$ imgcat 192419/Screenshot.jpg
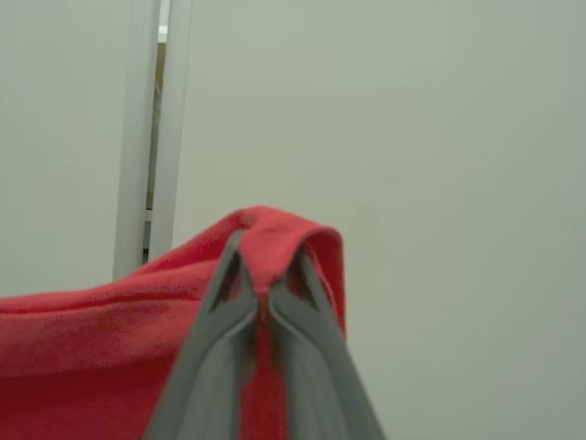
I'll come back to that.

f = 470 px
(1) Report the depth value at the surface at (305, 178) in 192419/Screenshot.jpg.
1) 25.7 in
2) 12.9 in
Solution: 1) 25.7 in
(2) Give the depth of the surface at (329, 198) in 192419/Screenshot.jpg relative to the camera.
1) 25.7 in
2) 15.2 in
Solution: 1) 25.7 in
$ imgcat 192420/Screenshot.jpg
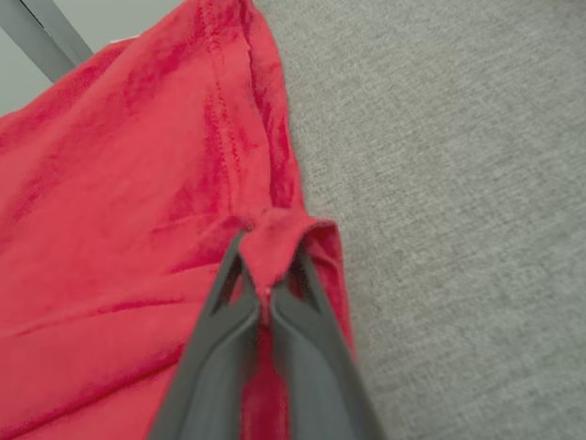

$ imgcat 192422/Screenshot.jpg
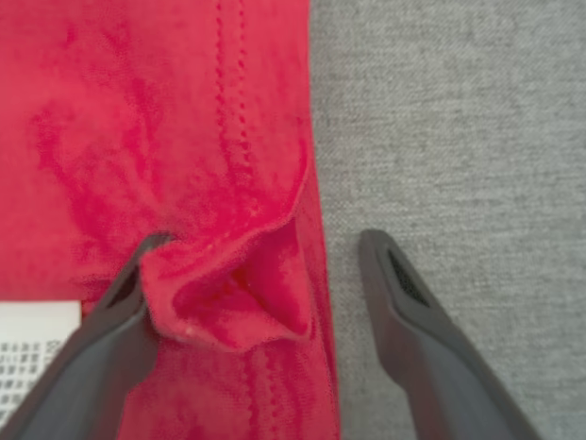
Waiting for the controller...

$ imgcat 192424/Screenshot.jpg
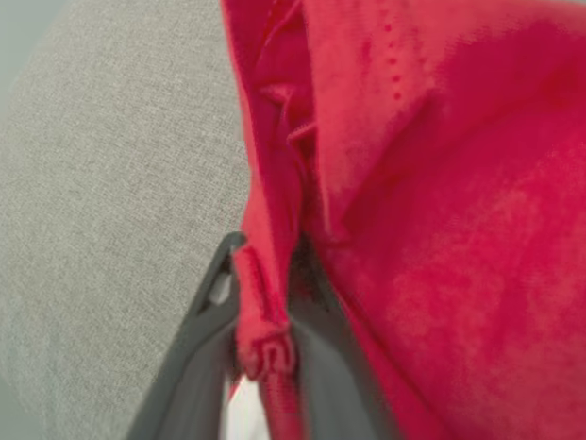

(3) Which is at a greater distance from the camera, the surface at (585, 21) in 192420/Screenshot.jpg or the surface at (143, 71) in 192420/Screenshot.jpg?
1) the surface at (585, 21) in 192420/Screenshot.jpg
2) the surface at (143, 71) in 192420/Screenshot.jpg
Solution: 2) the surface at (143, 71) in 192420/Screenshot.jpg
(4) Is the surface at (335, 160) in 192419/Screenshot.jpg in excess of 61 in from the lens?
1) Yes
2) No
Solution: 2) No
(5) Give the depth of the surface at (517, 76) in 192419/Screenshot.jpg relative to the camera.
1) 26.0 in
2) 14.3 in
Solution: 1) 26.0 in
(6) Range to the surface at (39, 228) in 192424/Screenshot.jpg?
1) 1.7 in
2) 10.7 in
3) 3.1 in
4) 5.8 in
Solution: 2) 10.7 in
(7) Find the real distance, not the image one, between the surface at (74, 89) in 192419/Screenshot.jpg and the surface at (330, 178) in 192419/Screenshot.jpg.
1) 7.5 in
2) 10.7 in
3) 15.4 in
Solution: 3) 15.4 in
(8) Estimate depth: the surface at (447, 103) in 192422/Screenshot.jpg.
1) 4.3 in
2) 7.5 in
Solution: 1) 4.3 in
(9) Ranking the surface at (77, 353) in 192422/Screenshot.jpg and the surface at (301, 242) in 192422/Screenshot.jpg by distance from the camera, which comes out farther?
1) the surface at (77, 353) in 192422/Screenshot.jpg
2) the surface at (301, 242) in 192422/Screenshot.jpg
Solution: 2) the surface at (301, 242) in 192422/Screenshot.jpg
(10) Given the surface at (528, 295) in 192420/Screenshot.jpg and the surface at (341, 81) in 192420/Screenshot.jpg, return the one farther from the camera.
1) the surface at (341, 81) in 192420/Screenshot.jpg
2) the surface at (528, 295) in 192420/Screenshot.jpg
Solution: 1) the surface at (341, 81) in 192420/Screenshot.jpg
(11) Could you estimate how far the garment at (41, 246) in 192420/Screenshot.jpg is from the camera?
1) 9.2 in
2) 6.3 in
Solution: 2) 6.3 in
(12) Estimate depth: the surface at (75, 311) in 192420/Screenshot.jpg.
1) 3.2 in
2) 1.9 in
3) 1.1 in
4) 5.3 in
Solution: 4) 5.3 in
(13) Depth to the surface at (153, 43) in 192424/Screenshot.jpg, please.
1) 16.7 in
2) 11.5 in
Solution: 2) 11.5 in
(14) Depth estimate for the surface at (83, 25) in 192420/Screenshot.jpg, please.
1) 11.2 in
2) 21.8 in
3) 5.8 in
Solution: 2) 21.8 in
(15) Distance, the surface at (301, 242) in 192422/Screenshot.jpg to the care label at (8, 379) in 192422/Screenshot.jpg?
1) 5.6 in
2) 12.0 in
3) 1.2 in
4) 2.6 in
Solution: 4) 2.6 in
